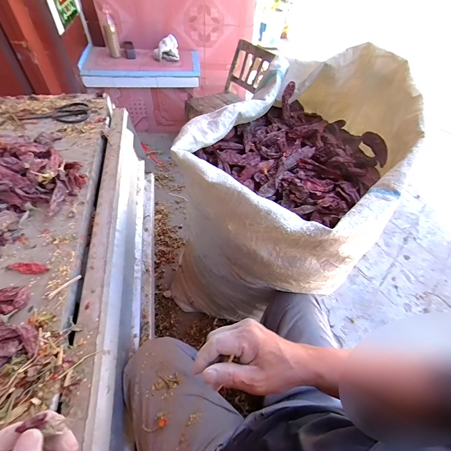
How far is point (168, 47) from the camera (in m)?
1.34
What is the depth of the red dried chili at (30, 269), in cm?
45.7
